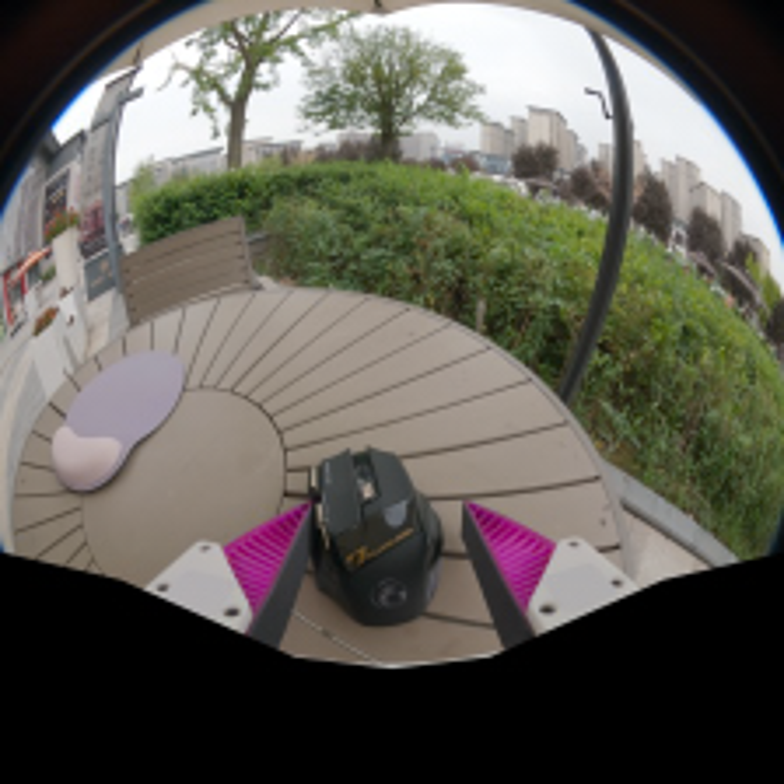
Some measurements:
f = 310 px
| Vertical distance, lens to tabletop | 204 millimetres |
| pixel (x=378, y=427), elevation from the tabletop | 0 millimetres |
